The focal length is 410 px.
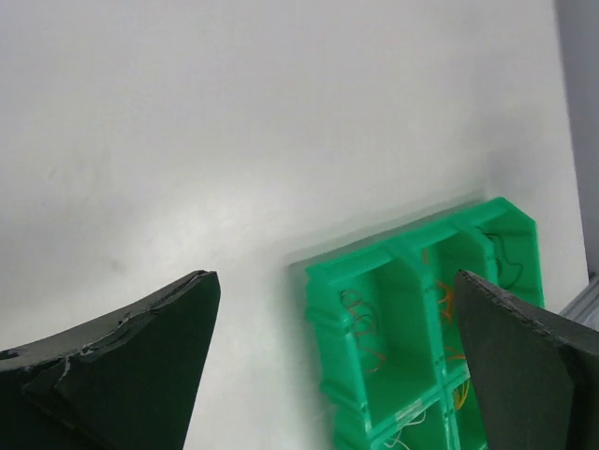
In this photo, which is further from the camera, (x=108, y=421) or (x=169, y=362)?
(x=169, y=362)

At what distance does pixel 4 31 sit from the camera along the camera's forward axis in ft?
1.080

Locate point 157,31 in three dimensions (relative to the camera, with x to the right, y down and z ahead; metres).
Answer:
(-0.128, -0.176, 0.382)

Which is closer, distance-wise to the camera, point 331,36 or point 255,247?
point 255,247

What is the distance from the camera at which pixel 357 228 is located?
494 mm

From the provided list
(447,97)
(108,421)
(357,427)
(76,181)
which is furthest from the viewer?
(447,97)

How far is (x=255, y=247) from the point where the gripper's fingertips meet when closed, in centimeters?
28.6

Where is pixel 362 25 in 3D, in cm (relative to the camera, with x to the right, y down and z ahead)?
(7.9, -24.6, 49.7)

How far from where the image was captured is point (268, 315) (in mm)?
437

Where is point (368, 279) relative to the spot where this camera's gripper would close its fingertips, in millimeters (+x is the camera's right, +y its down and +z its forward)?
(73, 48, 349)

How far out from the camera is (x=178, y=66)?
1.282 ft

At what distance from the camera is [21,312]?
334 millimetres

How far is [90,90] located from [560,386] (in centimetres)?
38.9

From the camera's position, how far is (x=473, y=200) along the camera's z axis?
0.605 m

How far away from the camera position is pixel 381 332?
20.03 inches

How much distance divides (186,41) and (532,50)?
61.2 centimetres

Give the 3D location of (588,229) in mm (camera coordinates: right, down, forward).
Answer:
(642, 9, 839)

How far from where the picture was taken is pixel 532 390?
0.083m

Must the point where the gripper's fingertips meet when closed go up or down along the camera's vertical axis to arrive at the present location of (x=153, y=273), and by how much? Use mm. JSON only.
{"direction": "down", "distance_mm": 24}

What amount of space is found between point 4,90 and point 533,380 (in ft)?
1.288

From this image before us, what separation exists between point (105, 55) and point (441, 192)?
434 millimetres

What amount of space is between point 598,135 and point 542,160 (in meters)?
0.169

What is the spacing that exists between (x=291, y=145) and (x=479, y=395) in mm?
365

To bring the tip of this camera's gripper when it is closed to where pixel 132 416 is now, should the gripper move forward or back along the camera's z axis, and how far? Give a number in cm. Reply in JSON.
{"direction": "back", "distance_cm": 5.7}

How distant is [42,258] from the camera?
0.341m

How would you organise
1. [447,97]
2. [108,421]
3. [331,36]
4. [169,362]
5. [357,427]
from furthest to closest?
1. [447,97]
2. [331,36]
3. [357,427]
4. [169,362]
5. [108,421]

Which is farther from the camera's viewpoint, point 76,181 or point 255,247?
point 255,247
